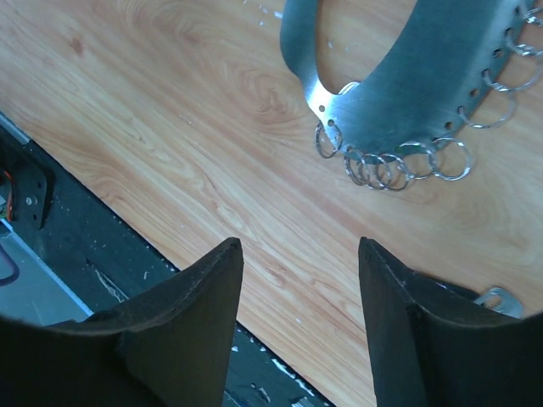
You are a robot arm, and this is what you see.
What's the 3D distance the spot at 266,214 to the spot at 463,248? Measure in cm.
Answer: 12.6cm
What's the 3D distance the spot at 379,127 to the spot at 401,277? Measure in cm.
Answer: 12.1cm
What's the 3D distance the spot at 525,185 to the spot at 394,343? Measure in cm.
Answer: 13.3cm
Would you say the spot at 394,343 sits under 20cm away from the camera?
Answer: yes
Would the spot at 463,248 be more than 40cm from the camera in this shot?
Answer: no
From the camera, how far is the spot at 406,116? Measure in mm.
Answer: Its depth is about 187mm.
